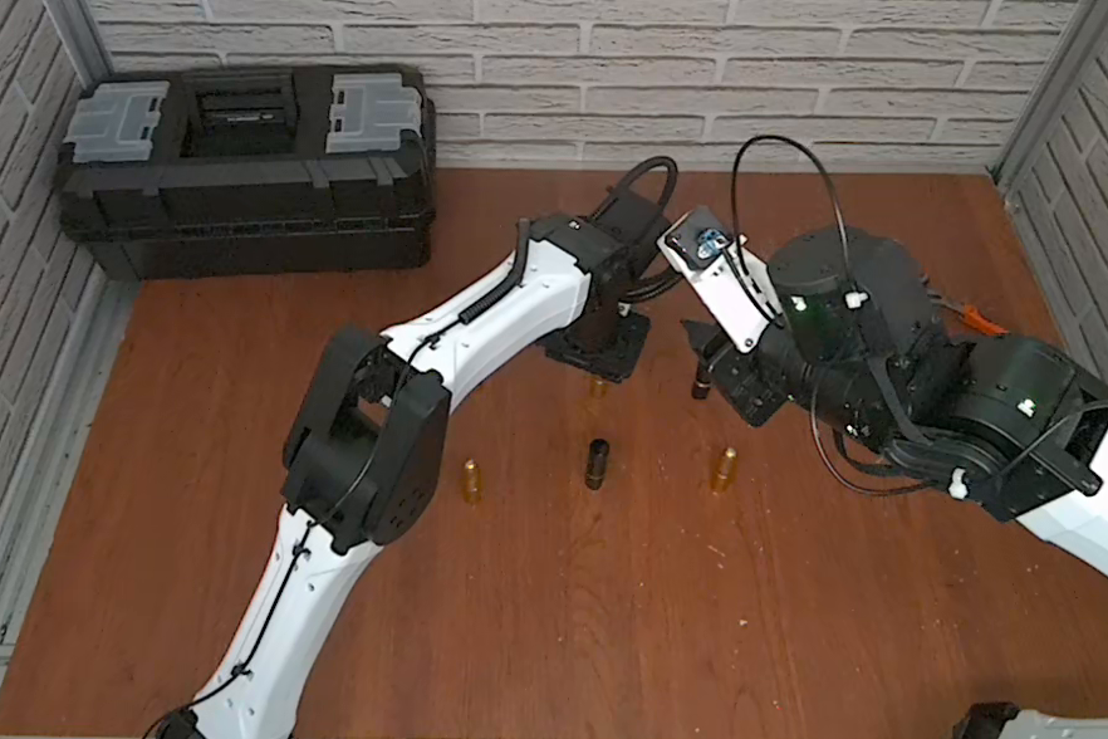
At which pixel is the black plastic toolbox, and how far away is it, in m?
(259, 167), 0.982 m
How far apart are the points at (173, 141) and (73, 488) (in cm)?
38.2
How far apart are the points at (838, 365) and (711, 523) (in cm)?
48.4
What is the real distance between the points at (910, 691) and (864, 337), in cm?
53.0
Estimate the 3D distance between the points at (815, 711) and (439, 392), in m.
0.503
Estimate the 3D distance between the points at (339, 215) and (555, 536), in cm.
41.8
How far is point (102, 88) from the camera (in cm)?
105.1
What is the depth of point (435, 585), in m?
0.882
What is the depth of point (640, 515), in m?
0.926
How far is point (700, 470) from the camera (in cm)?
95.7
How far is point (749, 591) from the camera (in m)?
0.878
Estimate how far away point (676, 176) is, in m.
0.886
